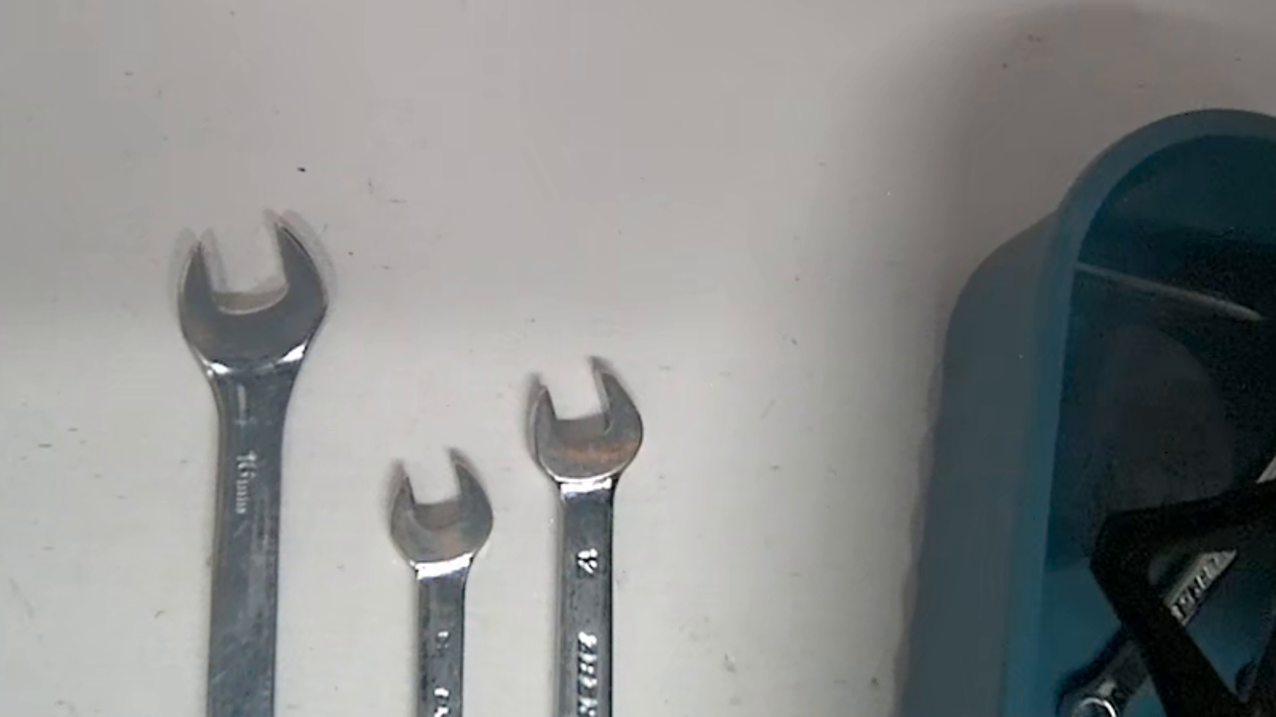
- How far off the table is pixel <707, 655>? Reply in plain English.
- It's 0.0 cm up.
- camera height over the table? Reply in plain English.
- The camera is at 25.5 cm.
